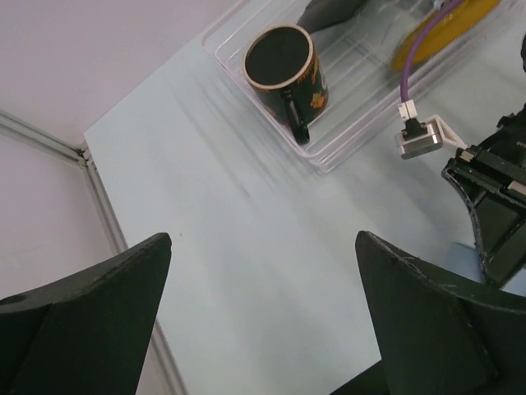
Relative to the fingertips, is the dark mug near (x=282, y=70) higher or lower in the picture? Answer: Higher
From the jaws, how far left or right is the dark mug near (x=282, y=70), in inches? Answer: 1.0 in to the right
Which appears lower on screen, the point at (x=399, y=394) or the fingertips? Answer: The point at (x=399, y=394)
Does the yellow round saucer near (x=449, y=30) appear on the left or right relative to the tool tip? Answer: Right
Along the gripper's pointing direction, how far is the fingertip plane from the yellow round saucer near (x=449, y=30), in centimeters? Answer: 31.8 cm
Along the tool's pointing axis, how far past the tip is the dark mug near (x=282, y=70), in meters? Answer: 0.331 m
